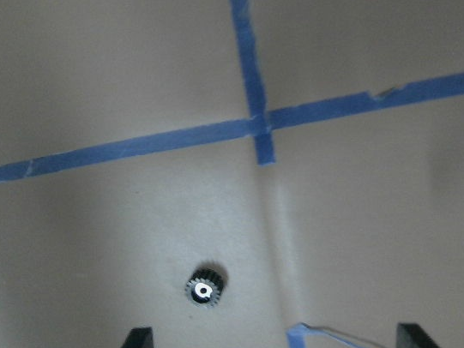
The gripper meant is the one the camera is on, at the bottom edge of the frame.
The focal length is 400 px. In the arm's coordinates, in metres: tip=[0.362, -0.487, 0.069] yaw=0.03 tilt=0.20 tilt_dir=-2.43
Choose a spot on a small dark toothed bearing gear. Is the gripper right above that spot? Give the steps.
Small dark toothed bearing gear: at (205, 285)
Where the gripper would land: (283, 261)
Gap right in the image ≈ -0.044 m
Gap up in the image ≈ -0.015 m
Image right, in the arm's axes = (cos(yaw), sin(yaw)) = (cos(0.03), sin(0.03)) = (1.000, 0.030)
Image up, in the arm's axes = (-sin(yaw), cos(yaw)) = (-0.030, 1.000)
Move = gap right * image right + gap up * image up = -0.044 * (1.000, 0.030) + (-0.015) * (-0.030, 1.000) = (-0.044, -0.016) m
Target = tip + move = (0.362, -0.487) + (-0.044, -0.016) = (0.318, -0.503) m
Distance to move = sqrt((-0.044)^2 + (-0.016)^2) = 0.047 m
Lined up (within 0.02 m)? 0.047 >= 0.02, so no
